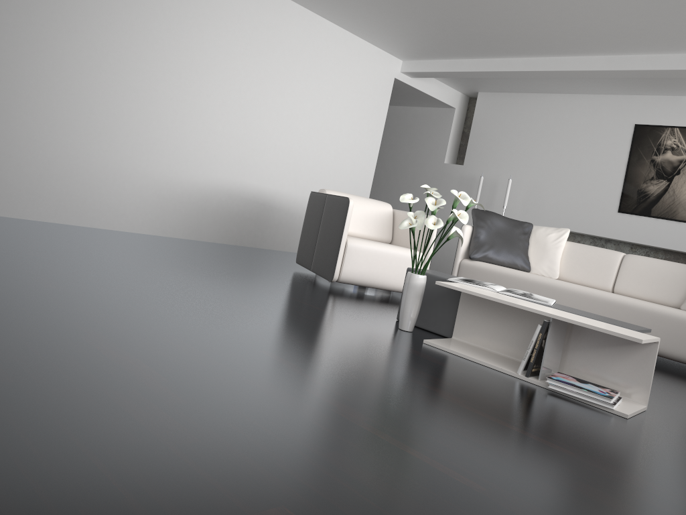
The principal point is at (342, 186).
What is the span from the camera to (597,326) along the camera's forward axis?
247cm

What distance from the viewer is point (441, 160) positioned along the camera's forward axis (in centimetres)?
822

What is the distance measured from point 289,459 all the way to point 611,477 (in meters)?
0.95

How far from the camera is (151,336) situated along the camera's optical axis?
6.72ft

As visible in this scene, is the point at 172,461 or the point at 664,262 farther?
the point at 664,262

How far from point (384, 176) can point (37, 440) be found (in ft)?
25.7

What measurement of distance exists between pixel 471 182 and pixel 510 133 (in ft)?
2.68

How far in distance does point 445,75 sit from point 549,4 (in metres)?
2.31

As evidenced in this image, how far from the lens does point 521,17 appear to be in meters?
5.06

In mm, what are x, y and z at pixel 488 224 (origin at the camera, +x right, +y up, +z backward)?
(1241, -320, -5023)

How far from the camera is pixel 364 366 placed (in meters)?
2.26

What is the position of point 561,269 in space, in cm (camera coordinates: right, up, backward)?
(183, -69, -495)

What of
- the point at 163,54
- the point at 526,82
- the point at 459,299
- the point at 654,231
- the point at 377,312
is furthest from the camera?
the point at 526,82

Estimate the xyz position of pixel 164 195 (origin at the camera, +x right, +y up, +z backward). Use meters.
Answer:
(-1.57, -0.08, -5.17)

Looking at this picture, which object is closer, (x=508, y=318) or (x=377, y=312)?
(x=508, y=318)

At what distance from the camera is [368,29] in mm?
6322

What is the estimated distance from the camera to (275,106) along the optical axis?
233 inches

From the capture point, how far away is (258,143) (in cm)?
584

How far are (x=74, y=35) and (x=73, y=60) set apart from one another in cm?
18

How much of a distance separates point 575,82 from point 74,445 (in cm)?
649

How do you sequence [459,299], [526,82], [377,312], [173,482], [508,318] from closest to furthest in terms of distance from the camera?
[173,482]
[508,318]
[459,299]
[377,312]
[526,82]

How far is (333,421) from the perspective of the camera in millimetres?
1609

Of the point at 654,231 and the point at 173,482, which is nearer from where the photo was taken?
the point at 173,482
